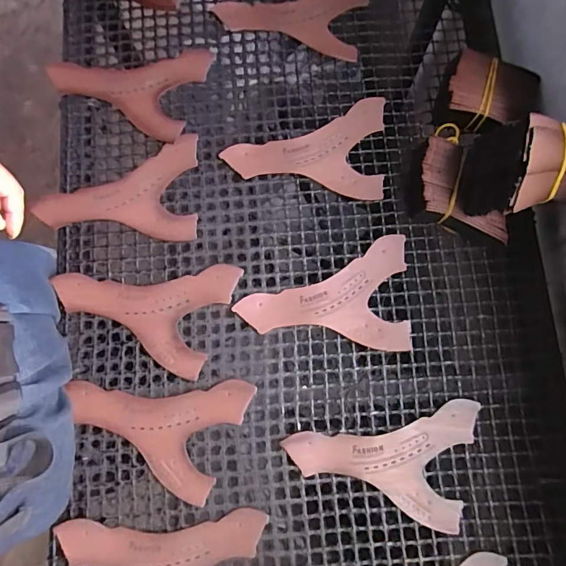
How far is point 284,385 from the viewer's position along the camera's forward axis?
0.508 metres

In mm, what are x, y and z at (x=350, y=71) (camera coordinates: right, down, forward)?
(91, -285, 584)

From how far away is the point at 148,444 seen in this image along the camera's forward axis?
49.4 centimetres

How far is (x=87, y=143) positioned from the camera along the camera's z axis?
0.575 meters

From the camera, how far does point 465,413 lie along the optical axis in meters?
0.492

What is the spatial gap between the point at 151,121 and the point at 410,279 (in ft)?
1.294

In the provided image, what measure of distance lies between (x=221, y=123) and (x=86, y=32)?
0.241 m

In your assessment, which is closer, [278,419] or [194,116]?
[278,419]

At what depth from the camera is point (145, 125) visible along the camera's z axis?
574mm

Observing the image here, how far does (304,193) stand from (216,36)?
0.840 ft

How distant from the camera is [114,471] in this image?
493 mm

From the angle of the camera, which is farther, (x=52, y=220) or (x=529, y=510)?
(x=52, y=220)

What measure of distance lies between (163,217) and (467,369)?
41.2 centimetres

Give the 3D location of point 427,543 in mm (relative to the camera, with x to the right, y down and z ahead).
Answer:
(157, 283, 472)

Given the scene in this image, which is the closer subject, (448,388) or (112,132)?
(448,388)

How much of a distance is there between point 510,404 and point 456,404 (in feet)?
0.202

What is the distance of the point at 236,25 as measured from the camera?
0.598m

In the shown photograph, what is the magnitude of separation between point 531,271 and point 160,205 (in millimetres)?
468

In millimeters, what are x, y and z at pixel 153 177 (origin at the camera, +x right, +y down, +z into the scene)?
(-165, -135, 553)

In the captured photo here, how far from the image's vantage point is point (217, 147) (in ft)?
1.849

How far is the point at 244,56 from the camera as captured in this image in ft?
1.955
